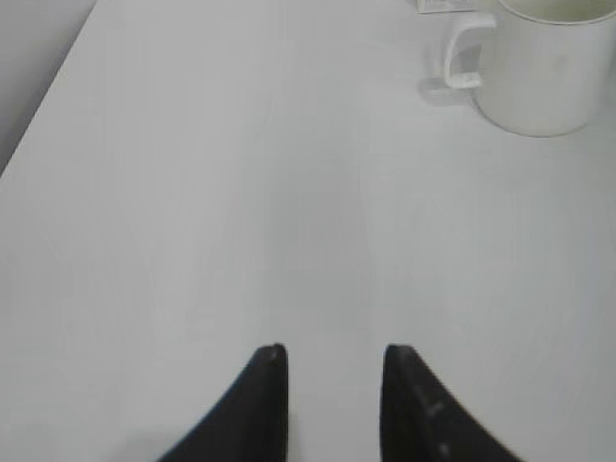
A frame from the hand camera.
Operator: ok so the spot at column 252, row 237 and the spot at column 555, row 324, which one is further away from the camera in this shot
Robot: The spot at column 252, row 237, it's more distant.
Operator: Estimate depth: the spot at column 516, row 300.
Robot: Approximately 32.5 cm.
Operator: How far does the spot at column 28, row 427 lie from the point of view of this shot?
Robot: Its depth is about 30.4 cm.
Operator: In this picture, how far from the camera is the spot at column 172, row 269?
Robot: It's 36.3 cm away.
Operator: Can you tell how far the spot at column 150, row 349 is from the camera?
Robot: Around 32.7 cm.
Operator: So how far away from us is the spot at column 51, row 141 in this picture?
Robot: I'd estimate 45.9 cm.
